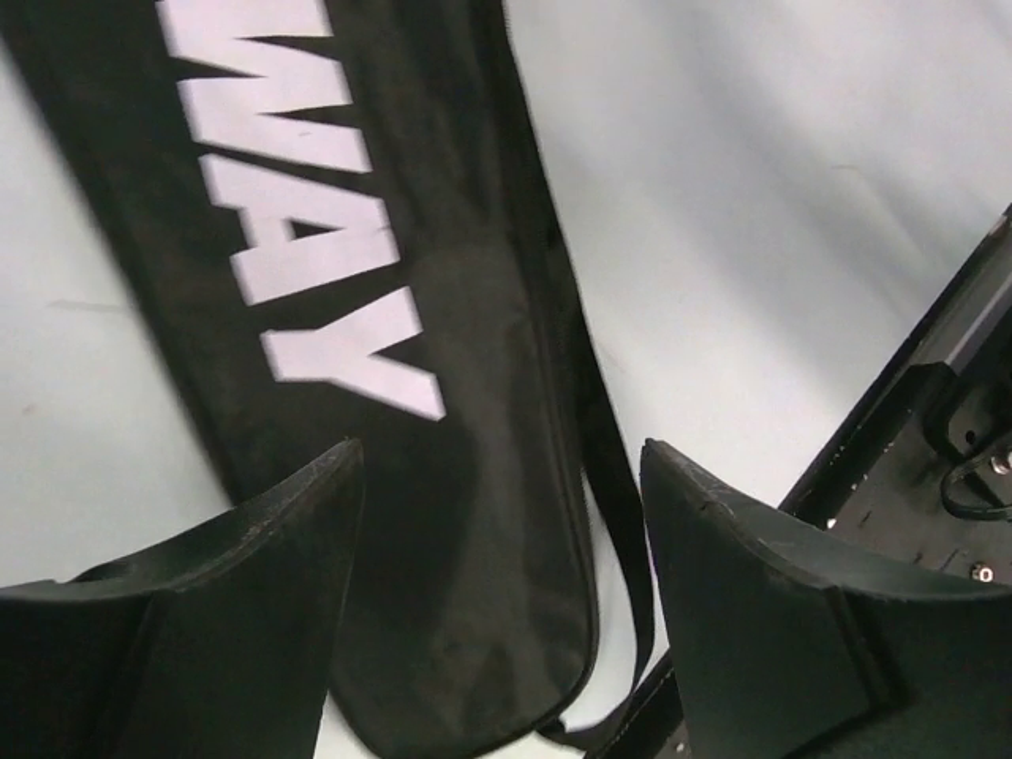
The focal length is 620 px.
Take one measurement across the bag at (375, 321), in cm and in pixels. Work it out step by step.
Physical span ≈ 14.7 cm
Edges: (192, 412), (558, 232)
Apparent span = √((558 - 192)² + (412 - 232)²) = 408 px
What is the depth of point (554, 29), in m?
0.25
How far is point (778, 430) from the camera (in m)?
0.27
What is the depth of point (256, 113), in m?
0.20
